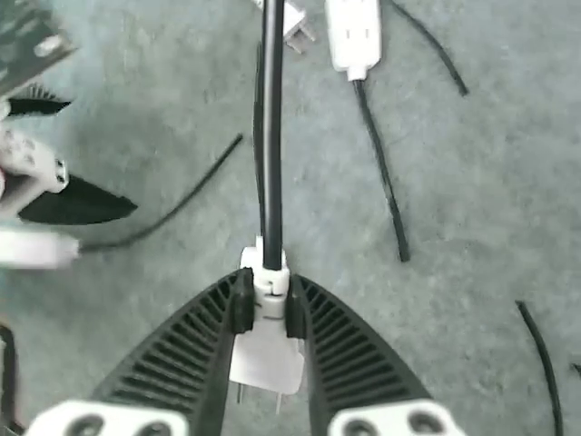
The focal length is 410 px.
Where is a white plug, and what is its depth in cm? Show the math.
Pixel: (354, 22)
Edge pixels: (329, 40), (380, 40)
Apparent span = 380 - 329 = 51 px
Physical span ≈ 3.3 cm
Depth = focal length × physical span / apparent span = 410 × 3.3 / 51 = 26.5 cm
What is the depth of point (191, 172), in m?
0.274
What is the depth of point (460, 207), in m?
0.282
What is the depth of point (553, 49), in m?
0.288
